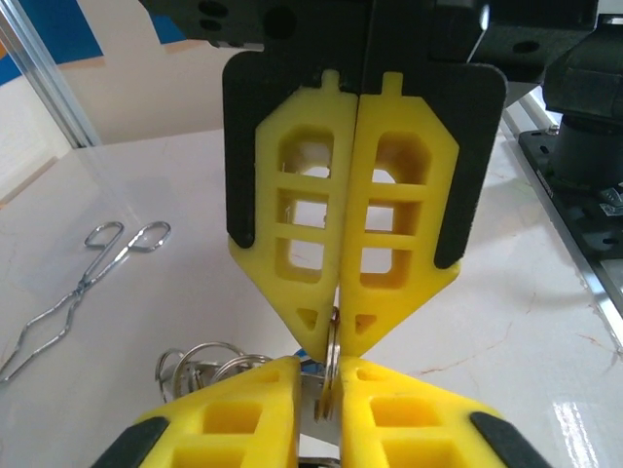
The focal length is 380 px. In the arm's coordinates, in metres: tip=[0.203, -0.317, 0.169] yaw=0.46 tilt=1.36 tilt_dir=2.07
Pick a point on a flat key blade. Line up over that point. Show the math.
Flat key blade: pixel (313, 400)
Going straight down, the gripper lands at: (318, 376)
Offset right in the picture: about -0.003 m
Offset up in the picture: about -0.003 m
Picture right, in the arm's axes = (cos(yaw), sin(yaw)) = (cos(0.46), sin(0.46)) = (0.896, 0.444)
Picture up, in the arm's axes = (-sin(yaw), cos(yaw)) = (-0.444, 0.896)
Move = offset right * picture right + offset up * picture up = -0.003 * (0.896, 0.444) + (-0.003) * (-0.444, 0.896) = (-0.001, -0.004) m
Target = tip + move = (0.203, -0.317) + (-0.001, -0.004) = (0.202, -0.321) m
Distance to move = sqrt((-0.001)^2 + (-0.004)^2) = 0.004 m
Lined up already (within 0.02 m)? 0.004 < 0.02, so yes
